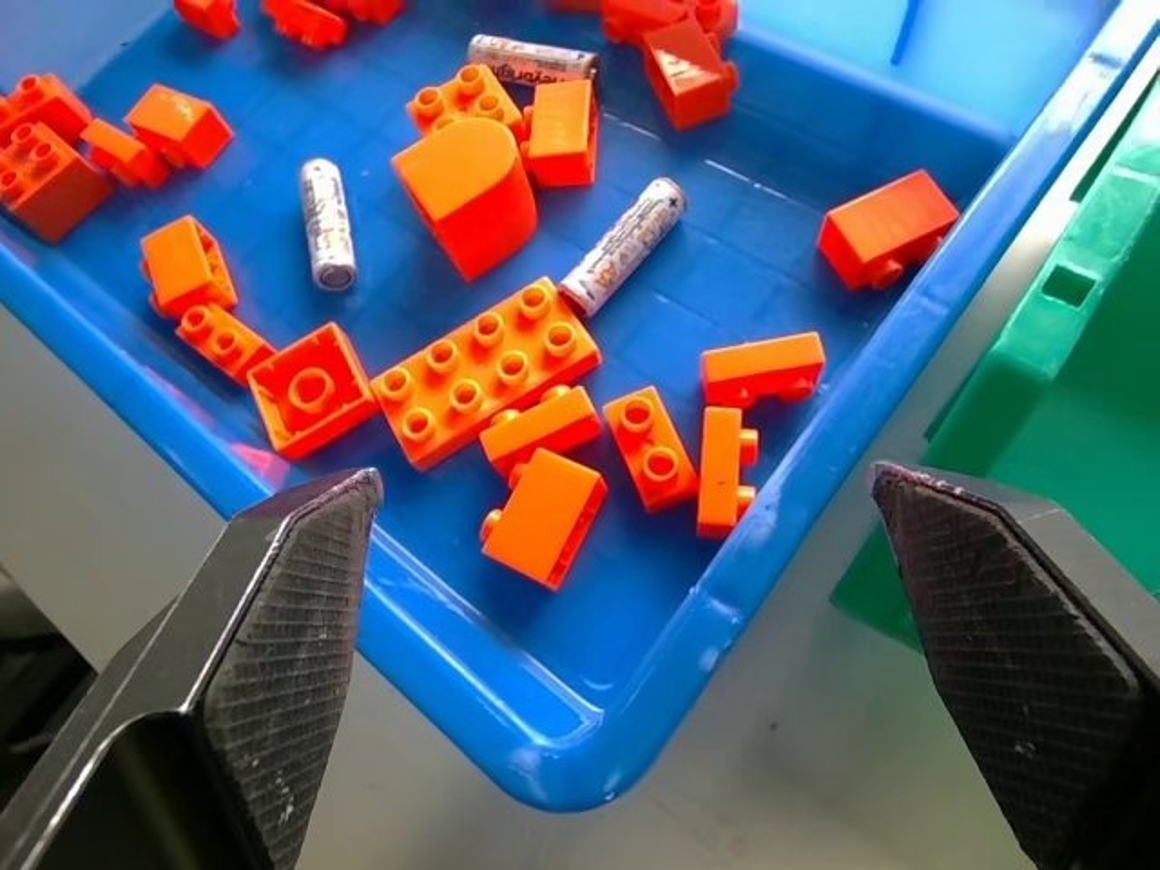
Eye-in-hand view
Input: Work out whether the short orange block seen at x=533, y=535 or the rounded orange block seen at x=464, y=180 is the more distant one.
Output: The rounded orange block
Input: Please work out how wide the short orange block seen at x=533, y=535 is. Measure in centimeters.
Output: Roughly 2.1 centimeters
Input: What gripper opening do I need for the rounded orange block seen at x=464, y=180 in centimeters?
Output: Roughly 3.2 centimeters
Input: What's the camera's distance to the battery seen at x=622, y=249 in centimeters?
Output: Roughly 20.8 centimeters
